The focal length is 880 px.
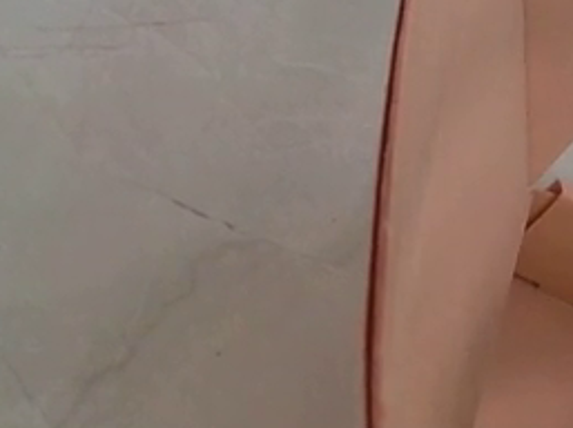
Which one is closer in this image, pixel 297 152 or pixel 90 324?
pixel 90 324

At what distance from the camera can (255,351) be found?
0.22 m

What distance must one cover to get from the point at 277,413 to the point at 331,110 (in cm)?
9.3

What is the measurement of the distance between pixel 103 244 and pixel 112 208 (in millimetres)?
10

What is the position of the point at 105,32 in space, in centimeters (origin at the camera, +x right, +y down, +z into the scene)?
(-5.0, -5.0, 25.0)

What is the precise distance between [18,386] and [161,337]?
3.5 cm

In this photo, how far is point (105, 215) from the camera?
227 mm

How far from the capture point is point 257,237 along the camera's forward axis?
237 mm

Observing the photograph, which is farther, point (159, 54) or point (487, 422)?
point (159, 54)

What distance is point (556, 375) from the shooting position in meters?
0.24

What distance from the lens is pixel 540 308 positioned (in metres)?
0.25

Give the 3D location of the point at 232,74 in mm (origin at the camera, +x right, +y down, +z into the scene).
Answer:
(-15, -40, 256)

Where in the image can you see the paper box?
(444, 159)

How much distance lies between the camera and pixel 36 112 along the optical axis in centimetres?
23.4

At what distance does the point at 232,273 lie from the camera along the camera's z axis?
9.06 inches

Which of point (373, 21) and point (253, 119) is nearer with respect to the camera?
point (253, 119)

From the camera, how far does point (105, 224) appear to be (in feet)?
0.74

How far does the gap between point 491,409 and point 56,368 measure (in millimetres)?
112
